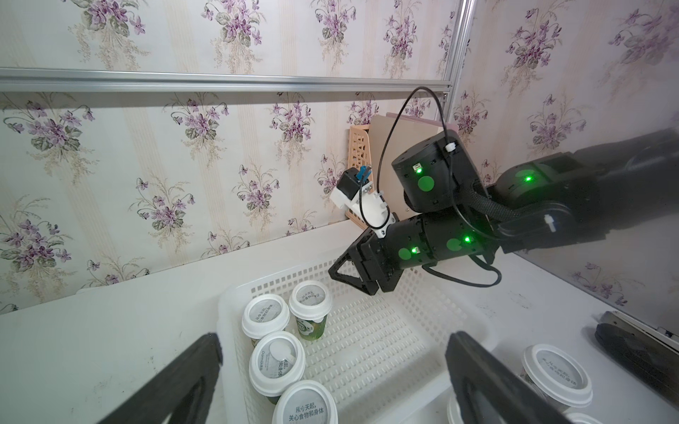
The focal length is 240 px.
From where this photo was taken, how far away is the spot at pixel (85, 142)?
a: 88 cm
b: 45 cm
b
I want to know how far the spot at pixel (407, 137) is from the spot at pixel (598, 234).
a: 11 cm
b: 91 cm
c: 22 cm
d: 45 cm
d
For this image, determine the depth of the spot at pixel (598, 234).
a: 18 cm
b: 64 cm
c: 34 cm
a
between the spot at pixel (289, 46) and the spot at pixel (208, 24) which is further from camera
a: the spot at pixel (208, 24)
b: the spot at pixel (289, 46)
b
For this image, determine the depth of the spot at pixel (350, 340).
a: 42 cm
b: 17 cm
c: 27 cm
a
